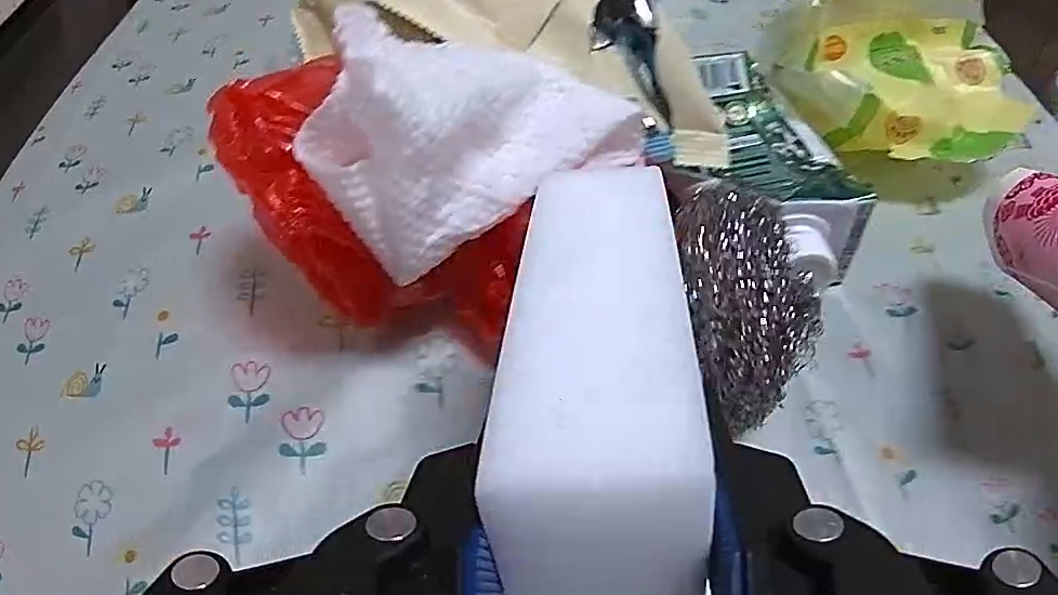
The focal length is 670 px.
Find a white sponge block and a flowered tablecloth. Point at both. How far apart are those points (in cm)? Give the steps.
White sponge block: at (600, 387), depth ~ 9.2 cm
Flowered tablecloth: at (93, 343), depth ~ 19.8 cm
Offset across the image ~ 19.6 cm
Depth offset = 19.8 - 9.2 = 10.6 cm
Distance = sqrt(offset across the image**2 + depth offset**2) = sqrt(19.6**2 + 10.6**2) = 22.3 cm
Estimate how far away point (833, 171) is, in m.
0.251
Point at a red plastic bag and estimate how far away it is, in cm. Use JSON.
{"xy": [275, 161], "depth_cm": 17.0}
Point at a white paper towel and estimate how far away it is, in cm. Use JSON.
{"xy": [448, 149], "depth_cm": 17.2}
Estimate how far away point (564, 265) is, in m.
0.121
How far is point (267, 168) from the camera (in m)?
0.169
